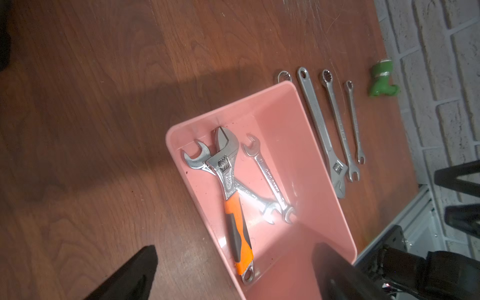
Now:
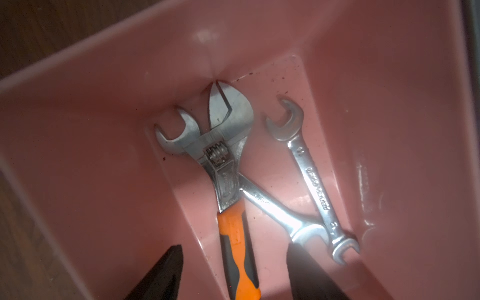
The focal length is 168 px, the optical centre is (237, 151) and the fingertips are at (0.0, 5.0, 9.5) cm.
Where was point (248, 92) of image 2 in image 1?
[233, 132]
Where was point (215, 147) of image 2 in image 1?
[222, 160]
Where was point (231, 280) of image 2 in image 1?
[236, 245]
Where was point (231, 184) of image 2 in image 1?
[230, 182]
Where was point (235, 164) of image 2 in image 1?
[231, 170]
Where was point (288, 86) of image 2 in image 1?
[250, 129]
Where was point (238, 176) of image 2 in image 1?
[233, 177]
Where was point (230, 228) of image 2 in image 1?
[233, 208]
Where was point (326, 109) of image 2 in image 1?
[269, 139]
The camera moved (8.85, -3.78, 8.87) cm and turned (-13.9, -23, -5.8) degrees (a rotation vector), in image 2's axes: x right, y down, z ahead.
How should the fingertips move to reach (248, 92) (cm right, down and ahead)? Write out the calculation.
Match in image 1: (233, 132)
Lens distortion: small
Without the rotation = (233, 132) rotated by (13.9, 23, 5.8) degrees = (311, 88)
Shift in x = 311 - 248 = 63 px
Pixels from centre = 311 - 237 = 74 px
Depth = (focal length · move right - pixels from centre · move ahead) / shift = (168 · 8.85 - 74 · 8.87) / 63 = (1486.8 - 656.38) / 63 = 830.42 / 63 = 13.2 cm
Right of the camera ≈ 0.9 cm
Down from the camera ≈ -4.3 cm
Offset = (right, down, depth) - fingertips = (0.9, -4.3, 13.2) - (0.0, 5.0, 9.5) = (0.9, -9.3, 3.7) cm
Between the fingers? no
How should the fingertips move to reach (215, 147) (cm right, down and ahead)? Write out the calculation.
Match in image 1: (222, 160)
Lens distortion: small
Without the rotation = (222, 160) rotated by (13.9, 23, 5.8) degrees = (293, 120)
Shift in x = 293 - 215 = 78 px
Pixels from centre = 293 - 237 = 56 px
Depth = (focal length · move right - pixels from centre · move ahead) / shift = (168 · 8.85 - 56 · 8.87) / 78 = (1486.8 - 496.72) / 78 = 990.08 / 78 = 12.7 cm
Right of the camera = (x - centre x) · depth / focal length = (215 - 237) · 12.7 / 168 = -1.7 cm
Down from the camera = (y - centre y) · depth / focal length = (147 - 151) · 12.7 / 168 = -0.3 cm
Offset = (right, down, depth) - fingertips = (-1.7, -0.3, 12.7) - (0.0, 5.0, 9.5) = (-1.7, -5.3, 3.2) cm
Between the fingers? no
